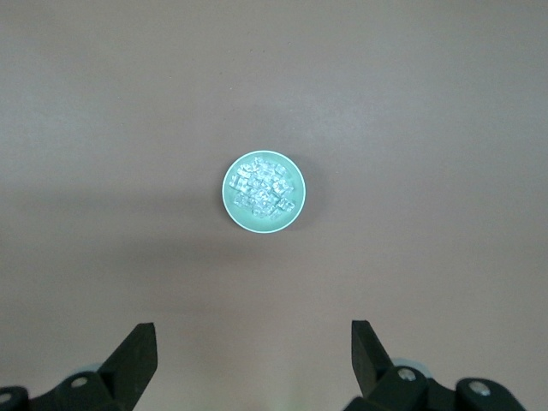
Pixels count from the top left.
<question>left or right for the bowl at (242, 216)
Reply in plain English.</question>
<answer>Relative to the end effector, the bowl at (242, 216) falls on the left.</answer>
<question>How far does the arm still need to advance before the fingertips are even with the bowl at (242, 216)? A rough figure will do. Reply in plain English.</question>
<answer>The along-axis distance from the fingertips to the bowl at (242, 216) works out to 41 cm.</answer>
